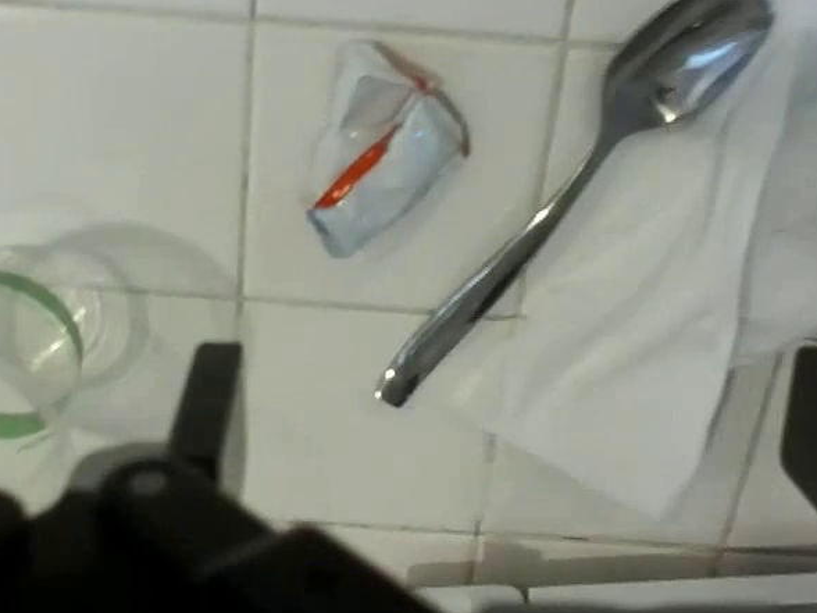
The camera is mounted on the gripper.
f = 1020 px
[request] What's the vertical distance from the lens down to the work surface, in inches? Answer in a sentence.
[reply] The camera is at 14.2 in.
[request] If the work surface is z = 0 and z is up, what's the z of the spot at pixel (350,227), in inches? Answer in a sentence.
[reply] Its height is 0.7 in.
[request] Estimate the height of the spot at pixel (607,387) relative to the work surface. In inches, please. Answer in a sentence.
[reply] Its height is 0.8 in.
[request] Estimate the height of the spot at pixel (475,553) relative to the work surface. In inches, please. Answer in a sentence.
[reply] It's 0.0 in up.
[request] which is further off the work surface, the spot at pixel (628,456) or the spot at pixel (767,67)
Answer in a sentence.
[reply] The spot at pixel (628,456) is higher.
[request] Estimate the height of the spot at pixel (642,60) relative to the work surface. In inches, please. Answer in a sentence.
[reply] Its height is 0.7 in.
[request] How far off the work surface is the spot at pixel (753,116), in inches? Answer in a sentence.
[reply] Its height is 0.8 in.
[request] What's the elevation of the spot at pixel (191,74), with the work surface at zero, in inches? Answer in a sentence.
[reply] It's 0.0 in up.
